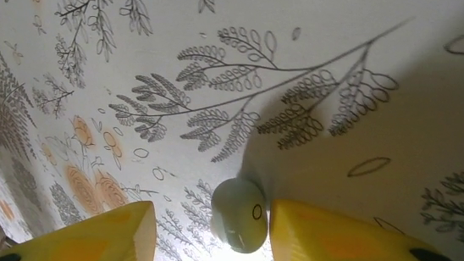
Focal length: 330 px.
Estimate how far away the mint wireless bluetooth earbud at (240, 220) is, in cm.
9.1
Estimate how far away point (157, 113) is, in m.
0.117
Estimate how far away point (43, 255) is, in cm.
6.4
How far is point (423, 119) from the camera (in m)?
0.061
